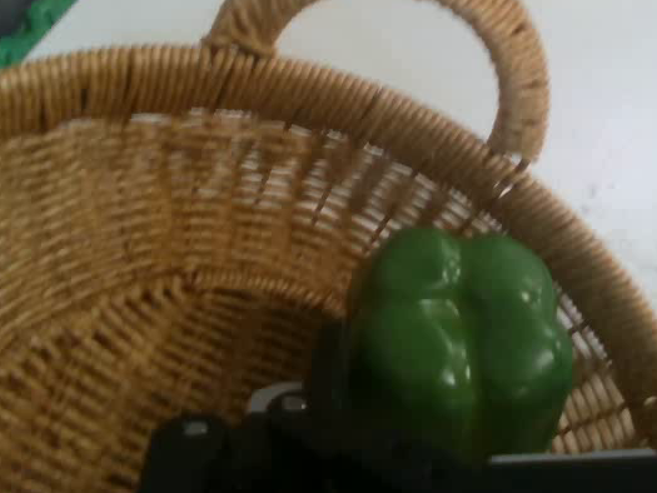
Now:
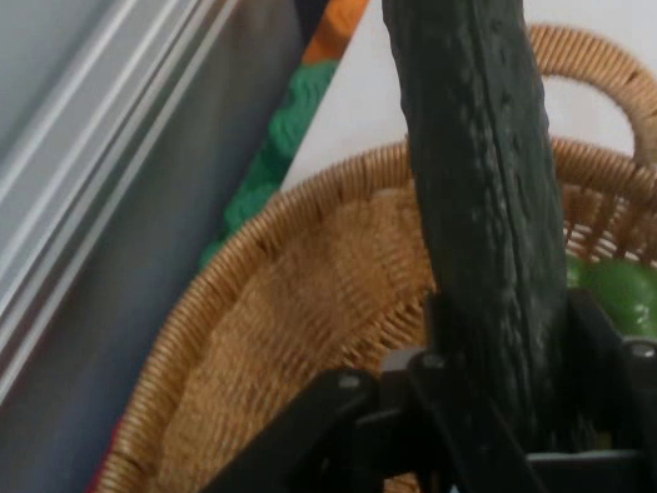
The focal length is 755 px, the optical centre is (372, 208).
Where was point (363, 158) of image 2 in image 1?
[132, 52]
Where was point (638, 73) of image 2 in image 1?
[526, 26]
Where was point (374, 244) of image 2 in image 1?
[119, 191]
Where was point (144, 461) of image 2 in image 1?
out of view
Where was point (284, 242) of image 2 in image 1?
out of view
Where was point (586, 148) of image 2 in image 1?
[434, 117]
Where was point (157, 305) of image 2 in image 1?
out of view
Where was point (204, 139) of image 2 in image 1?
out of view
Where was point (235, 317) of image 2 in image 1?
out of view
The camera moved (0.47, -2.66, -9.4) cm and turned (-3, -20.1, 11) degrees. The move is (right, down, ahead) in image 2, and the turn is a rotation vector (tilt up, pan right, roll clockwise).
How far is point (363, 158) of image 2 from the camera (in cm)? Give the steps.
In image 1: (132, 52)
Lens distortion: small
Corrected for the turn = (132, 52) rotated by (3, 20.1, -11) degrees = (374, 42)
Shift in y = 42 - 158 = -116 px
Pixels from centre = 42 - 208 = -166 px
Depth = (focal length × move down - pixels from centre × move ahead) / shift = (755 × (-2.66) - (-166) × (-9.4)) / (-116) = (-2008.3 - 1560.4) / (-116) = -3568.7 / (-116) = 30.8 cm
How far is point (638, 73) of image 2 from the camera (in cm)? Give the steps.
In image 1: (526, 26)
Lens distortion: small
Corrected for the turn = (526, 26) rotated by (3, 20.1, -11) degrees = (789, -104)
Shift in y = -104 - 73 = -177 px
Pixels from centre = -104 - 208 = -312 px
Depth = (focal length × move down - pixels from centre × move ahead) / shift = (755 × (-2.66) - (-312) × (-9.4)) / (-177) = (-2008.3 - 2932.8) / (-177) = -4941.1 / (-177) = 27.9 cm
